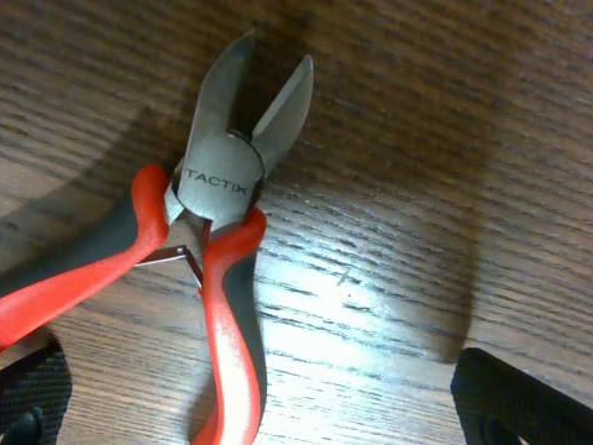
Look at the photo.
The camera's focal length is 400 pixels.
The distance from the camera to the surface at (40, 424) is 7.9 centimetres.
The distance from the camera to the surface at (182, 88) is 6.8 centimetres.
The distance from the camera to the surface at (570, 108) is 7.8 centimetres.
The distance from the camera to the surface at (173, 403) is 10.4 centimetres.
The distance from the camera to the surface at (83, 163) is 7.1 centimetres.
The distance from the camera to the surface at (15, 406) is 7.1 centimetres.
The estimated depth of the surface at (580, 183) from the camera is 8.6 centimetres.
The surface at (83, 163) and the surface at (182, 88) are 2.4 centimetres apart.
